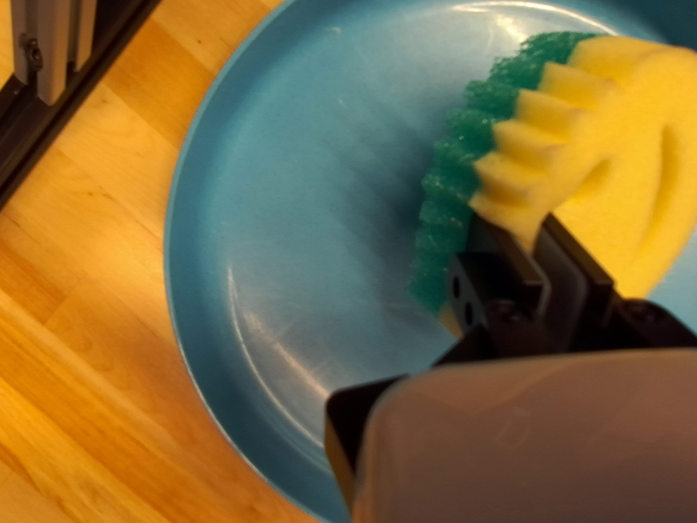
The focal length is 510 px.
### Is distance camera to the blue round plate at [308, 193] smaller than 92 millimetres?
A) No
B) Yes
A)

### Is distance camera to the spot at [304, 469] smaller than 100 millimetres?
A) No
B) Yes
A)

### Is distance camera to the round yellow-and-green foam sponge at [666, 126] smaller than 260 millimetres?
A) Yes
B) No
A)

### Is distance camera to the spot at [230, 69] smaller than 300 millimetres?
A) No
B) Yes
B)

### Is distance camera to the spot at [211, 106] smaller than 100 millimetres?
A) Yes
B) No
B)

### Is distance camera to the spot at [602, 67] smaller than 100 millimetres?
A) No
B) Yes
A)

